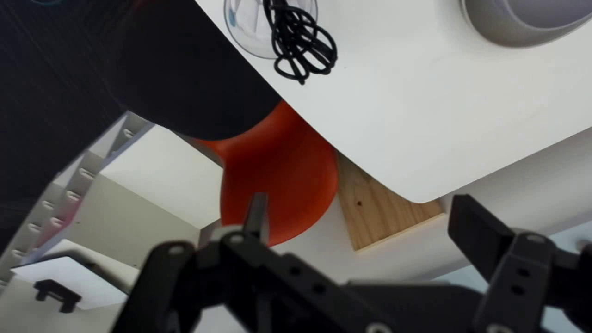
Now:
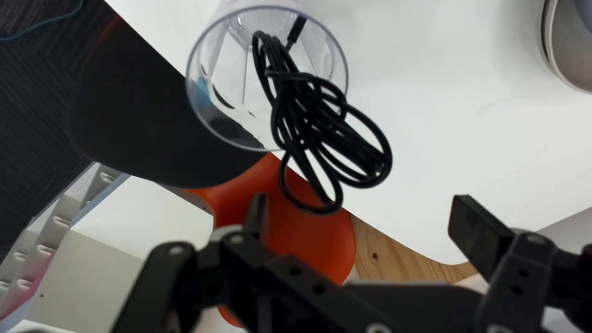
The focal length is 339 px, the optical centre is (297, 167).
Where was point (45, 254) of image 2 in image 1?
[73, 199]
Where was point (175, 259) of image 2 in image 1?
on the gripper
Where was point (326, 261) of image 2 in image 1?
[314, 190]
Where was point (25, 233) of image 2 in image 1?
[51, 186]
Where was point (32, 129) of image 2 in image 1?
[63, 89]
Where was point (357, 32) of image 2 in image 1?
out of view
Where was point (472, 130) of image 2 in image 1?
[427, 79]
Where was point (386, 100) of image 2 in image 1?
[360, 49]
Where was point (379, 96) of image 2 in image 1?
[355, 46]
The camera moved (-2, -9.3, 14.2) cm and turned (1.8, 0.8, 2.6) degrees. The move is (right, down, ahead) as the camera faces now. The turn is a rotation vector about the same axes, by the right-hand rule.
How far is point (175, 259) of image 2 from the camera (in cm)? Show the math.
In image 1: it moves with the camera, so can't triangulate
Depth ≈ 10.2 cm
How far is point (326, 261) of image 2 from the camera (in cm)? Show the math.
In image 1: (314, 190)
Lens distortion: small
Without the rotation = (314, 190) rotated by (-1.8, -0.8, -2.6) degrees = (311, 200)
Shift in y = 200 − 261 = -61 px
Pixels from centre = 200 − 167 = 33 px
Depth = (focal length × move down − pixels from centre × move ahead) ÷ shift = (339 × (-9.3) − 33 × 14.2) ÷ (-61) = (-3152.7 − 468.6) ÷ (-61) = -3621.3 ÷ (-61) = 59.4 cm
